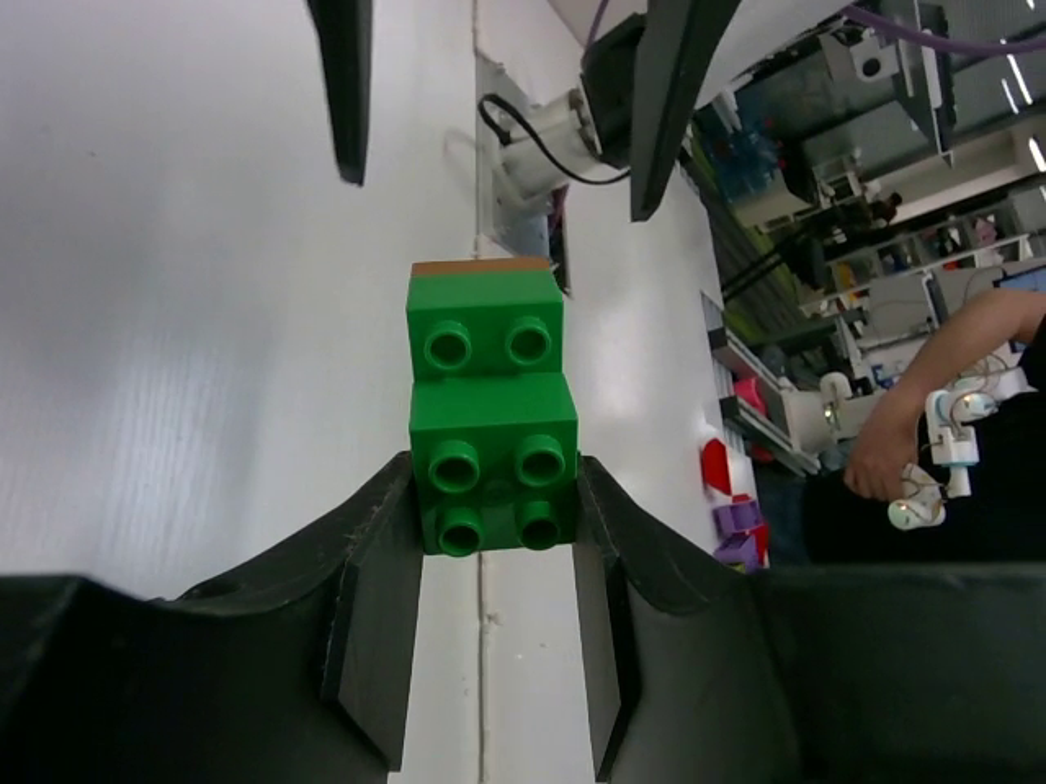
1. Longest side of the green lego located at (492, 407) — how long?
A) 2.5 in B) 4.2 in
A)
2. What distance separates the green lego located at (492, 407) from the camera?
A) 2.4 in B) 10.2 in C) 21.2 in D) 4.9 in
D)
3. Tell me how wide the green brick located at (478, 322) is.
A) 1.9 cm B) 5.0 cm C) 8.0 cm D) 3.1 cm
D)
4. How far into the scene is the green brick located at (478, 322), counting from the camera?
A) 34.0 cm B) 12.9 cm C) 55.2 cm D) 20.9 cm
B)
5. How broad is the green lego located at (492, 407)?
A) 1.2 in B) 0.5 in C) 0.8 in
A)
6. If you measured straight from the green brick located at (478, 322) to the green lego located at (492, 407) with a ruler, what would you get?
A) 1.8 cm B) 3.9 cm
A)
